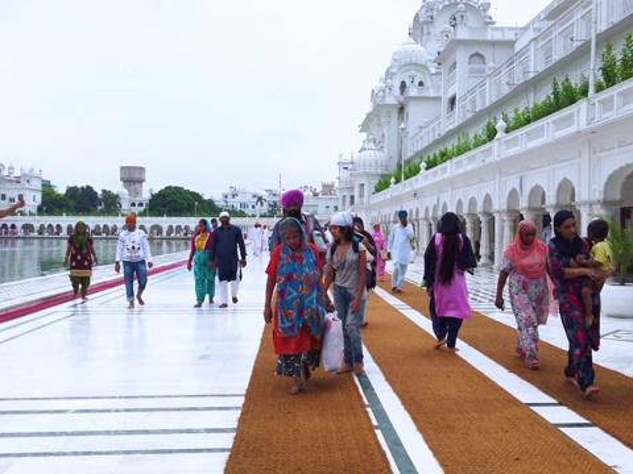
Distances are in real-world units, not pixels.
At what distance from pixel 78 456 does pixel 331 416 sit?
5.25ft

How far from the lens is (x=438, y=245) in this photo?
6523 millimetres

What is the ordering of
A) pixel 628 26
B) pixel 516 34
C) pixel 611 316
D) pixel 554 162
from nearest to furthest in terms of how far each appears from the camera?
pixel 611 316
pixel 554 162
pixel 628 26
pixel 516 34

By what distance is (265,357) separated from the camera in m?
6.18

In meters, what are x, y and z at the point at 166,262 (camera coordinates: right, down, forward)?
(-5.45, 0.94, 22.49)

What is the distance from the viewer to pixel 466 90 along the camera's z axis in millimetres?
35399

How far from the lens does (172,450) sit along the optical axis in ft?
11.8

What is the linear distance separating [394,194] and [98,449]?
1323 inches

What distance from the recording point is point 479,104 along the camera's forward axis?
31933 mm

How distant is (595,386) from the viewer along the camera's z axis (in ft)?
15.9

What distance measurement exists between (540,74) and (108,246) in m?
37.0

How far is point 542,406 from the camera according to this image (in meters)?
4.43

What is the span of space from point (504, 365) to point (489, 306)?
15.4 feet

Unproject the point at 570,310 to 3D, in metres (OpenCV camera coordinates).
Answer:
(1.99, 0.57, 4.77)

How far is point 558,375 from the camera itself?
210 inches

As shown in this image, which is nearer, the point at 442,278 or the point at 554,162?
the point at 442,278

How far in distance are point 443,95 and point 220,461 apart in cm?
3759

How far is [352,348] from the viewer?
5471 millimetres

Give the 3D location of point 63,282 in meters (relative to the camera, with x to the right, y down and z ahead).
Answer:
(-5.76, 1.04, 14.12)

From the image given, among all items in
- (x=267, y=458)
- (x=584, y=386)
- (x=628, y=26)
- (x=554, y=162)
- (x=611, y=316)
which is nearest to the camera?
(x=267, y=458)

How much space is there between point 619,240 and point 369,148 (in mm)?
51315

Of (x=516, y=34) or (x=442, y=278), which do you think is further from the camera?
(x=516, y=34)
